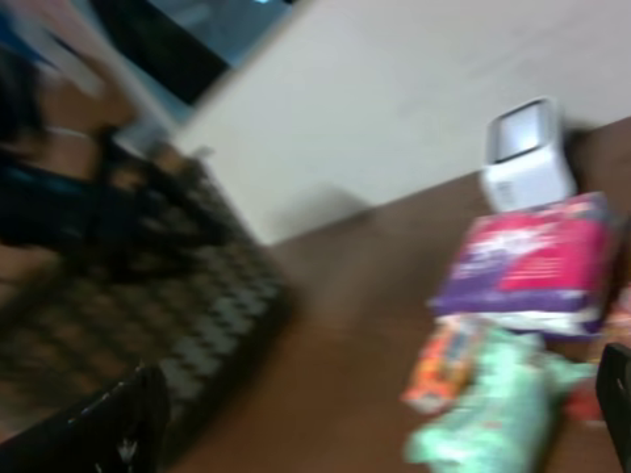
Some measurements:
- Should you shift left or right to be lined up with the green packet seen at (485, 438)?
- right
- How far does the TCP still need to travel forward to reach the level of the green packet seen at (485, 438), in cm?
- about 11.1 cm
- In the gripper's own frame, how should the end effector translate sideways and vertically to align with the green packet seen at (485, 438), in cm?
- right 6.8 cm, down 14.7 cm
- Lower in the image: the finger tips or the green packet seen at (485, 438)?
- the green packet seen at (485, 438)
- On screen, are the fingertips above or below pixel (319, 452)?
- above
